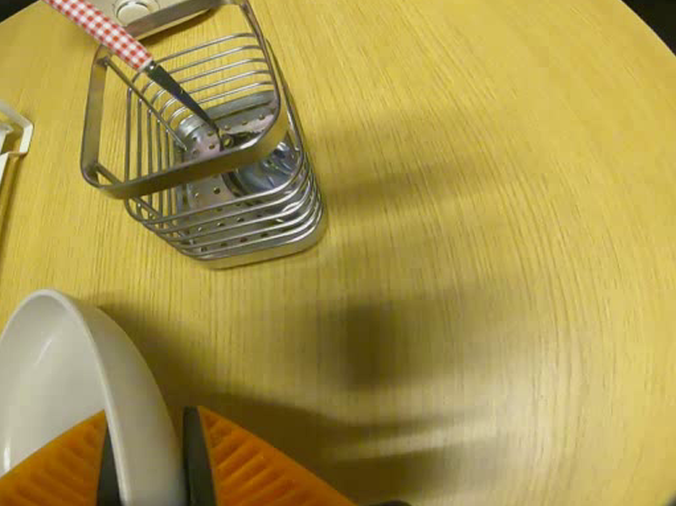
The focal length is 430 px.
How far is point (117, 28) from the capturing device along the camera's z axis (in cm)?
14.9

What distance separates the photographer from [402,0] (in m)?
0.27

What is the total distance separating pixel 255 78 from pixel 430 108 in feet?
0.39

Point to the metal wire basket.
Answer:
(213, 159)

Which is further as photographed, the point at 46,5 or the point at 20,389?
the point at 46,5

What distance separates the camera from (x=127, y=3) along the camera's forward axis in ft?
0.81

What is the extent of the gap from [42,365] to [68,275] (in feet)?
0.26

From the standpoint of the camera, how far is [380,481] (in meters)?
0.17

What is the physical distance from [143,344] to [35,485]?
0.15 meters

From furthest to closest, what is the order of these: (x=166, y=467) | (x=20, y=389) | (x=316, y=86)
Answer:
(x=316, y=86) → (x=20, y=389) → (x=166, y=467)

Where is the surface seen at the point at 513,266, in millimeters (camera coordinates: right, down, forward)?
(88, 7, 199)

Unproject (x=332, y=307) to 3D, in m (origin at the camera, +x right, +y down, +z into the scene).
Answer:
(-0.002, 0.029, 0.206)

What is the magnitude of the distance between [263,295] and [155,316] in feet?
0.21

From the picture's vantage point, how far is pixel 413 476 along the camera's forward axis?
0.17 metres

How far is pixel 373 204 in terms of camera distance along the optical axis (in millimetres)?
221

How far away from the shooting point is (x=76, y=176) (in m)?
0.27

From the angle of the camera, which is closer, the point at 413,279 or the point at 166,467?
the point at 166,467

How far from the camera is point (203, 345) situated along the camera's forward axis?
0.21 metres
